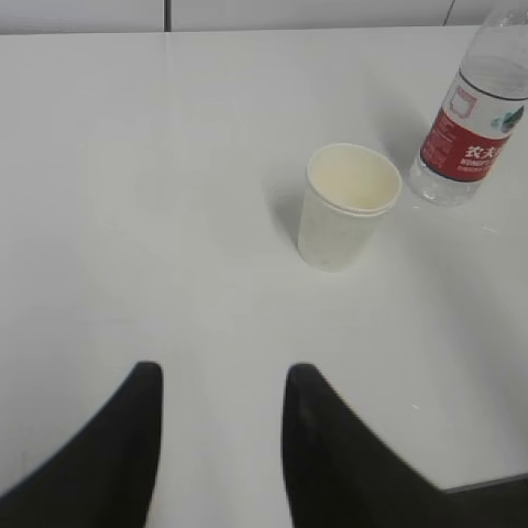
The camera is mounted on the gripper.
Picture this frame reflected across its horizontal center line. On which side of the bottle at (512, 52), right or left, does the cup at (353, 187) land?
Left
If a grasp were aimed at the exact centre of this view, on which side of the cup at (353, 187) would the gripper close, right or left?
Left
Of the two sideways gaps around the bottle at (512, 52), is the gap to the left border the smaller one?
No
